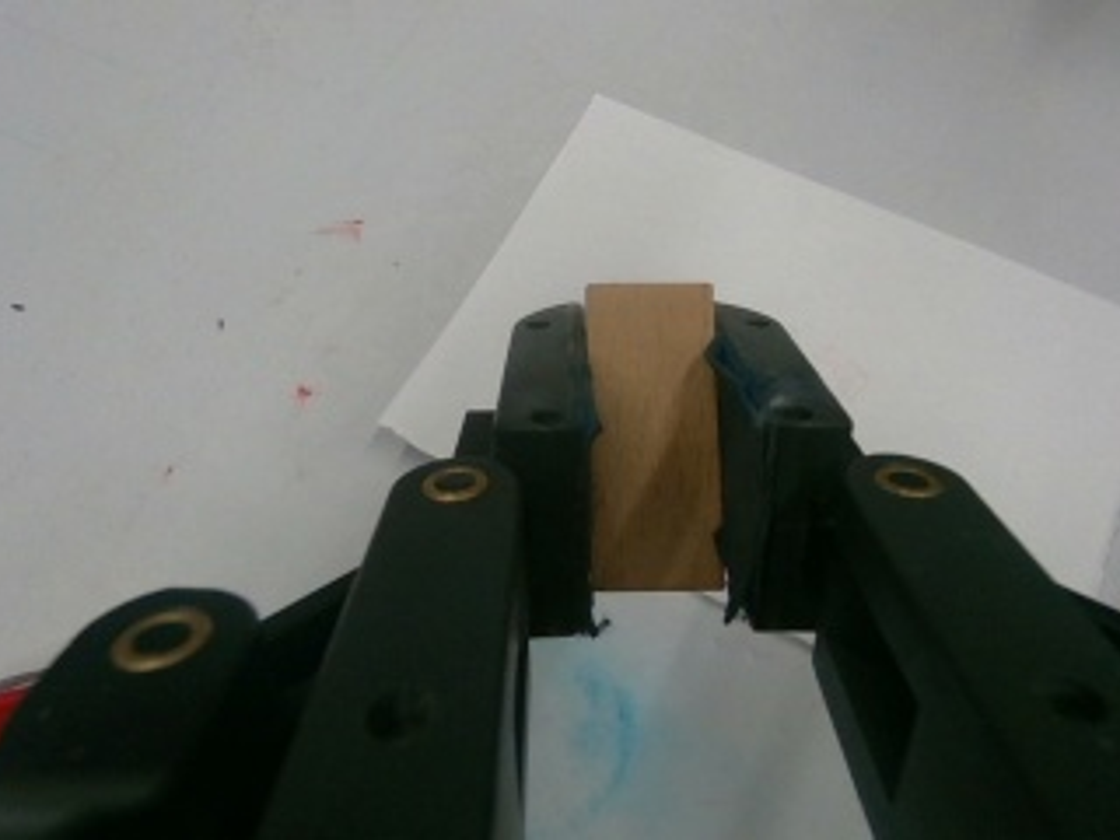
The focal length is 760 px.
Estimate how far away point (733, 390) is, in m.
0.091
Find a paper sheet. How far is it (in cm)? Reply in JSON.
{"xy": [992, 372], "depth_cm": 17.0}
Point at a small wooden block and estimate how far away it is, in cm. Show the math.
Position in the image: (649, 323)
Endpoints: (650, 283), (658, 588)
Size in pixels = √((658 - 650)² + (588 - 283)²) = 305 px
Real size ≈ 3.9 cm
Distance from the camera = focal length × real size / size in pixels = 760 × 3.9 / 305 = 9.7 cm
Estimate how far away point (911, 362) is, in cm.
17.2
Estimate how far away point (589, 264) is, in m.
0.182
